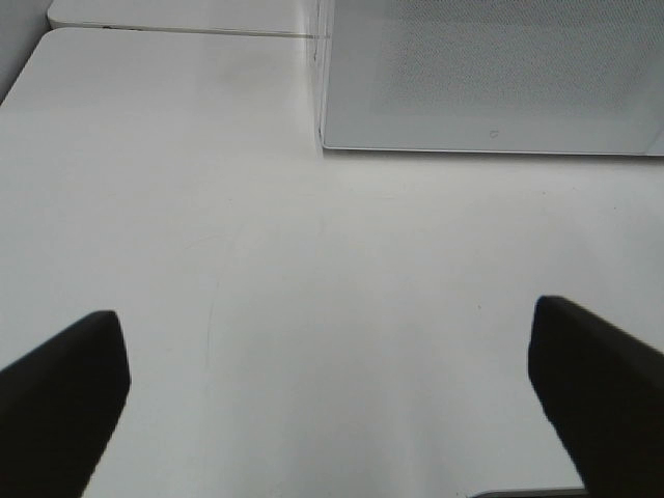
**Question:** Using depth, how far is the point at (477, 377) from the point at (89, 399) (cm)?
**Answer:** 34.0

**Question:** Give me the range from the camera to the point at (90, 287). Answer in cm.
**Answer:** 42.0

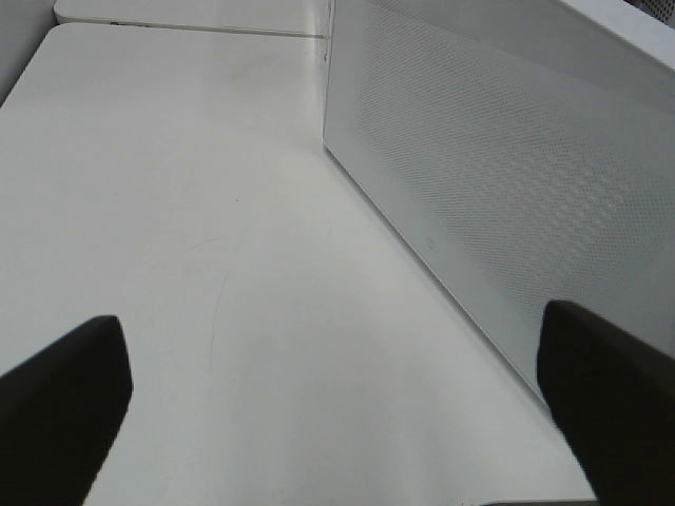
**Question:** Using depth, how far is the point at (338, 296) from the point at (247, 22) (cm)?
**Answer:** 45.0

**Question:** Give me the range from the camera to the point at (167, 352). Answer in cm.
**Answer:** 39.0

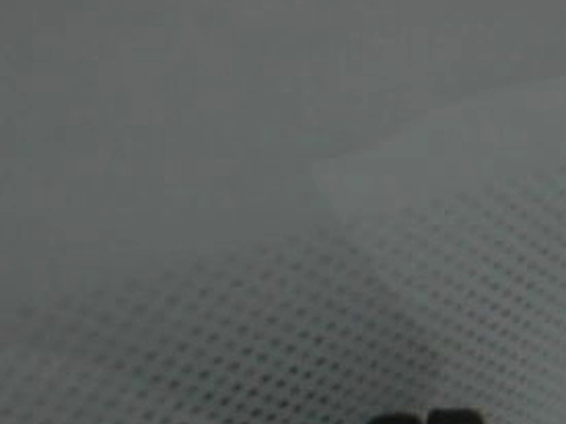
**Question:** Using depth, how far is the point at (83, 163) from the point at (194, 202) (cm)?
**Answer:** 1.2

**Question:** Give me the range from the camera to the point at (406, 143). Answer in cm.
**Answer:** 11.4

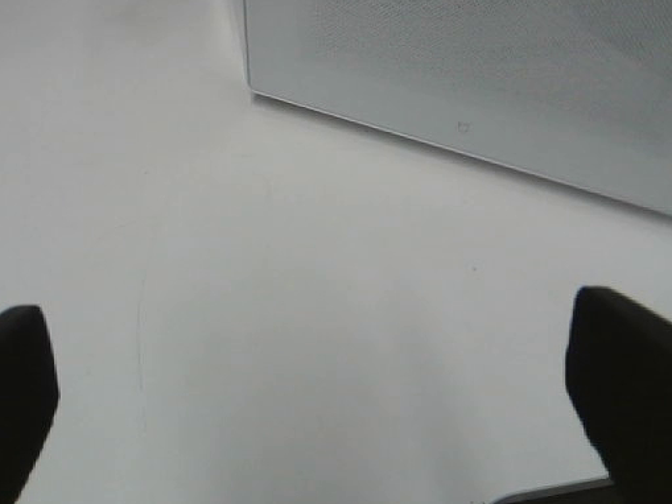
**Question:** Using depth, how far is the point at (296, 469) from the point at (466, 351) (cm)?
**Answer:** 11.5

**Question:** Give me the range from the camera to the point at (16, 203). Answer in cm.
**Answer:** 42.6

